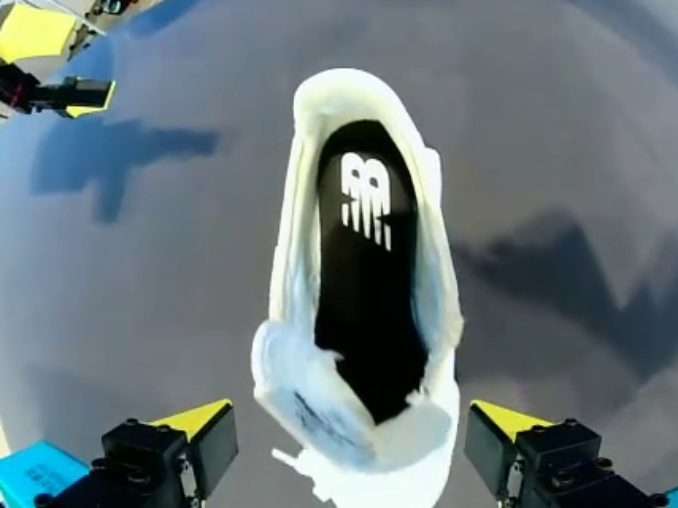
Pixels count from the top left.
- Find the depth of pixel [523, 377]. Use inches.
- The depth is 8.2 in.
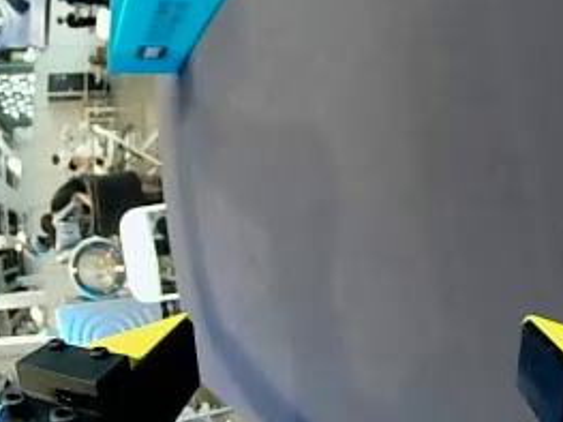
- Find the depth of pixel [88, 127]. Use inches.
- The depth is 263.3 in.
